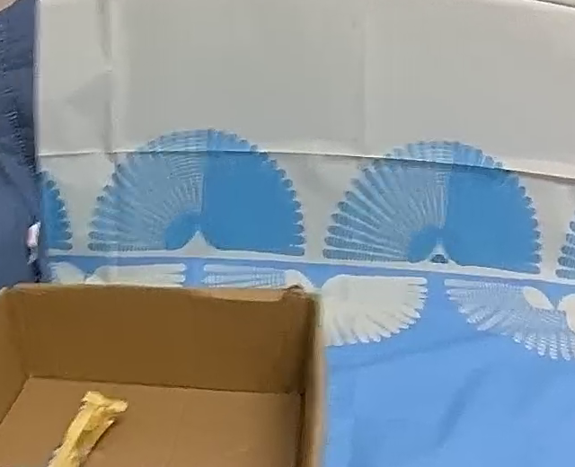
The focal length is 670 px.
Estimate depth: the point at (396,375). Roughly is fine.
66 cm
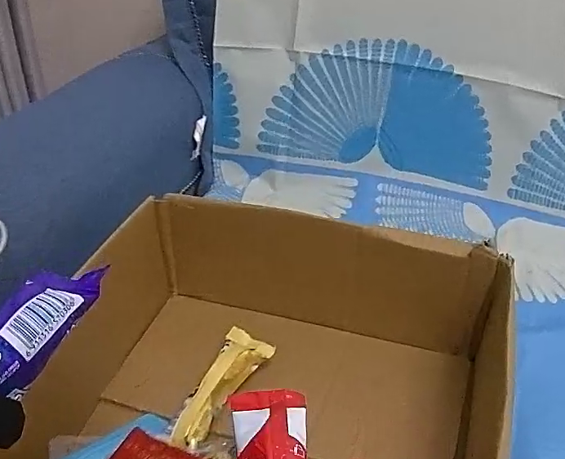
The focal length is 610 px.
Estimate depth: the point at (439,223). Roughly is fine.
67 cm
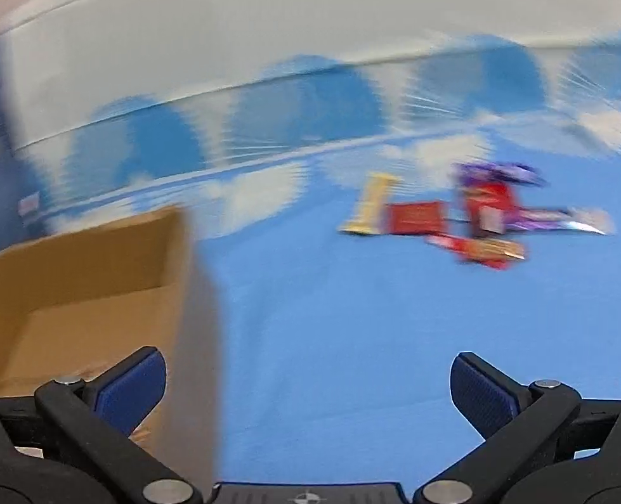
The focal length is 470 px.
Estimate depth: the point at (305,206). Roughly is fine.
68 cm
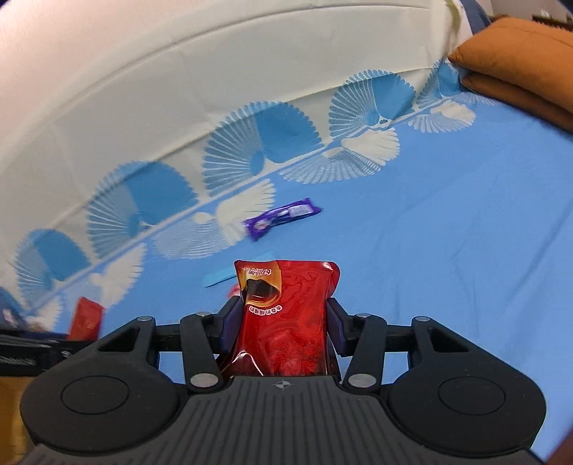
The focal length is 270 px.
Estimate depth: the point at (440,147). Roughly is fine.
44 cm
